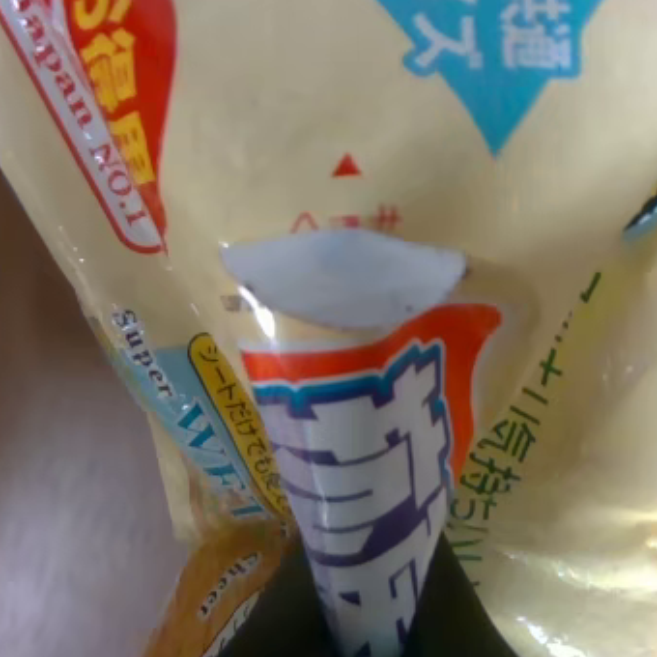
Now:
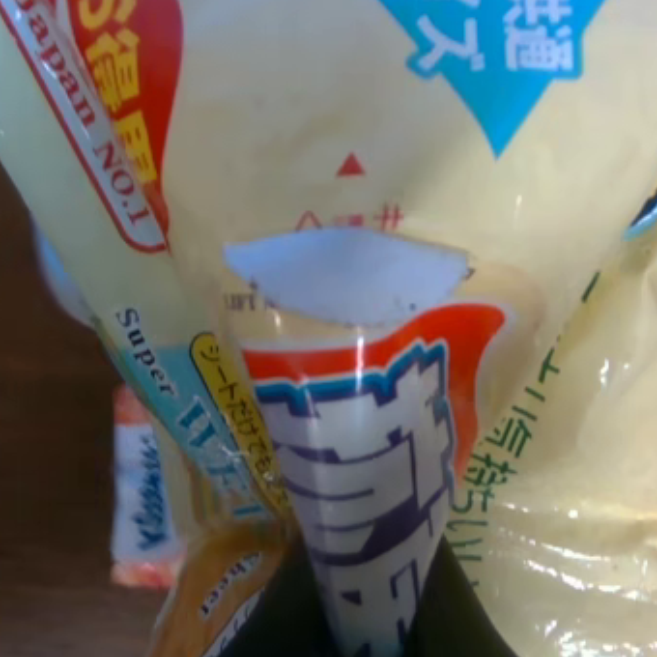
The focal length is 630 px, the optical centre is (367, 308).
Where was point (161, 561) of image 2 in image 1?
hidden
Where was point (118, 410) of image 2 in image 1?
hidden
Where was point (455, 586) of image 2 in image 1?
on the gripper
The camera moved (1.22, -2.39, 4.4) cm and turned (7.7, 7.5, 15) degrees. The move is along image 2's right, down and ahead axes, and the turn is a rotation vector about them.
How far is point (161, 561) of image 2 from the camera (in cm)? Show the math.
Match in image 1: hidden, so can't triangulate
Depth by eye ≈ 17.9 cm
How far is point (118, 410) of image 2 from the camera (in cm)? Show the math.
Match in image 1: hidden, so can't triangulate
Depth by eye ≈ 18.8 cm
